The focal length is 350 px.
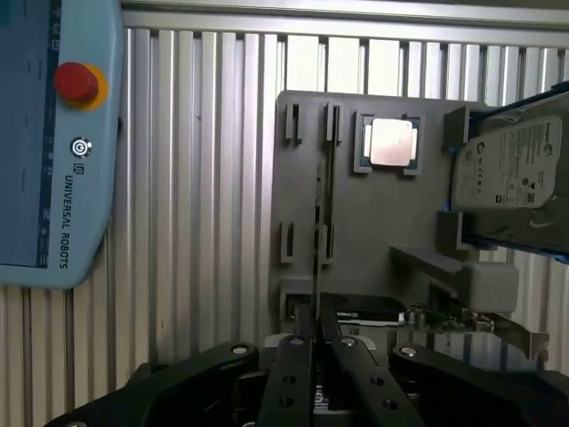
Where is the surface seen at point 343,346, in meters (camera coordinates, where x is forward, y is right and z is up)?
(0.107, 0.018, -0.040)

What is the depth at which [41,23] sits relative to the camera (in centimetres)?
28.2

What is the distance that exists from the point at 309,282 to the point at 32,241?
24.3cm

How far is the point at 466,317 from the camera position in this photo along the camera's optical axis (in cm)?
28.2

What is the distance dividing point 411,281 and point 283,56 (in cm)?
25.2

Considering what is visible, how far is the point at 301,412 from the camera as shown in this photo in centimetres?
7.2

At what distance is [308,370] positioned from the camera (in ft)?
0.298

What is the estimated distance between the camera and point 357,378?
84 millimetres

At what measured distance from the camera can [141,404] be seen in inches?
2.99

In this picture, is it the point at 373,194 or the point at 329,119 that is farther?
the point at 373,194

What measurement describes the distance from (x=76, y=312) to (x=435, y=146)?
1.248 ft

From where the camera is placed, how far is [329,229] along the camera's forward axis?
1.054 ft

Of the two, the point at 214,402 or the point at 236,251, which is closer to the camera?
the point at 214,402

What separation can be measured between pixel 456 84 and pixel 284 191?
0.202 m

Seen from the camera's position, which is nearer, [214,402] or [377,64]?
[214,402]

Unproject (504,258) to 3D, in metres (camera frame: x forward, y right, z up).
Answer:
(0.356, 0.227, -0.042)

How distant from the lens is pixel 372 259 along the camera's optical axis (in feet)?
1.113
